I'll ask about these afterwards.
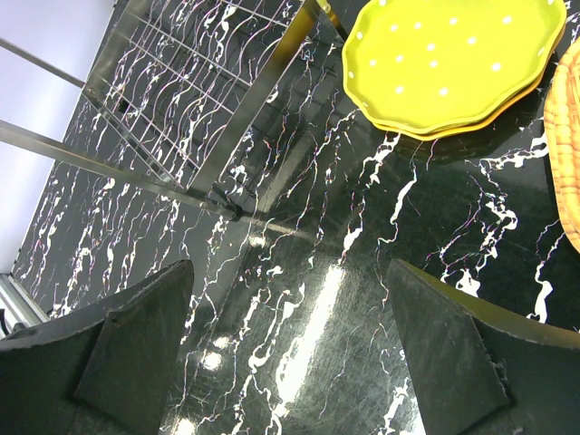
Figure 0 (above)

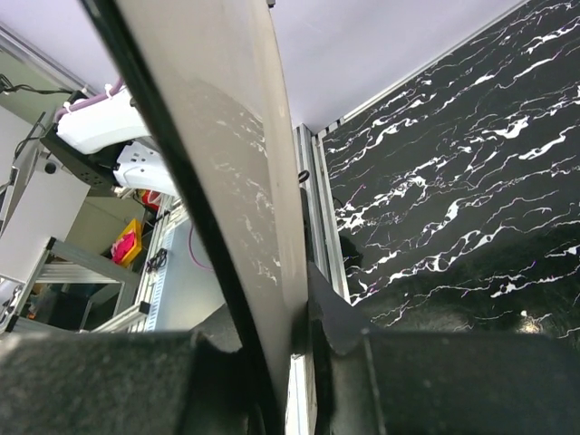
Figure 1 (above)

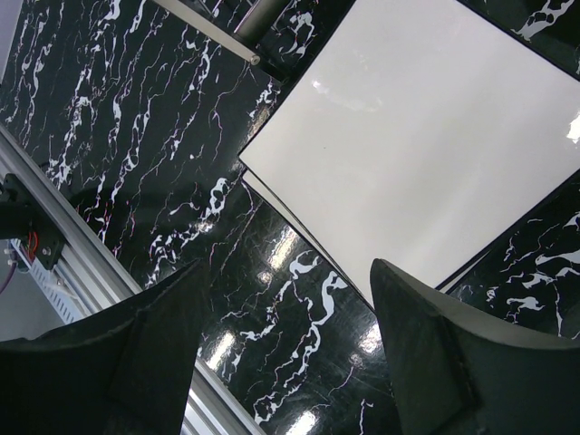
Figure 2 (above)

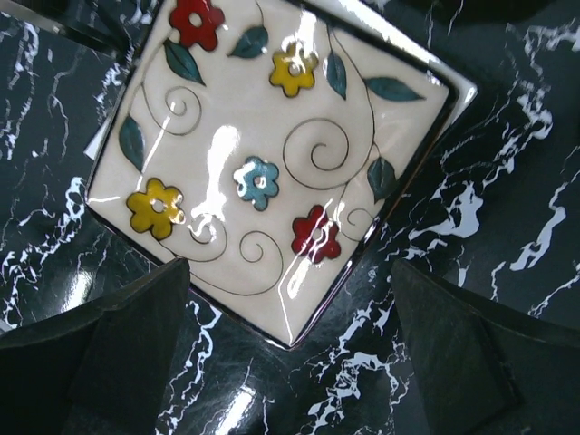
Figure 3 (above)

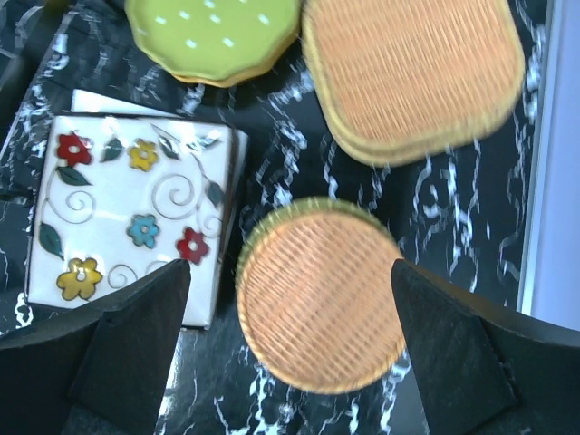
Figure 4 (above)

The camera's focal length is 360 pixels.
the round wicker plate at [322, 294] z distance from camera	0.38 meters.
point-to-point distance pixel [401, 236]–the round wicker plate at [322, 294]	0.11 meters.
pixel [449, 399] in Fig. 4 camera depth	0.10 meters.
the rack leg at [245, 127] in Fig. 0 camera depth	0.40 meters.
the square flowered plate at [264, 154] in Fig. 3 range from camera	0.25 meters.
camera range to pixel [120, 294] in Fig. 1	2.34 meters.
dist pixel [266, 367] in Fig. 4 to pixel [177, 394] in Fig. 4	0.13 meters.
